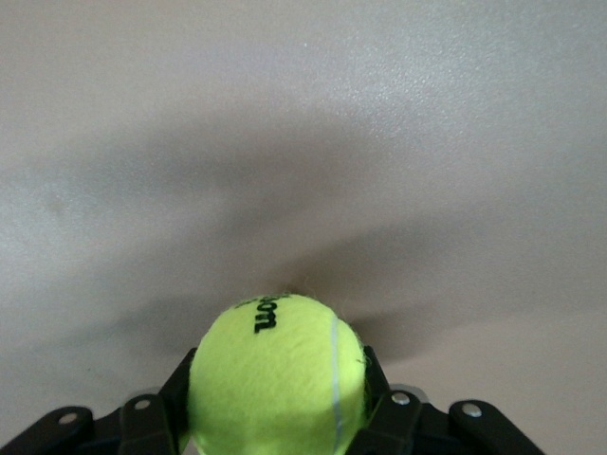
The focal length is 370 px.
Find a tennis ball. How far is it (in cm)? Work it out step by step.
Pixel: (277, 372)
Opposite edges: (190, 374), (364, 374)
Size in pixels = 364 − 190 = 174 px
True size ≈ 5.9 cm
Depth = focal length × true size / size in pixels = 370 × 5.9 / 174 = 12.5 cm
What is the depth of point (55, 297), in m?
0.183
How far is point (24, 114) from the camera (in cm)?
16.1
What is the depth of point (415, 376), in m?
0.184
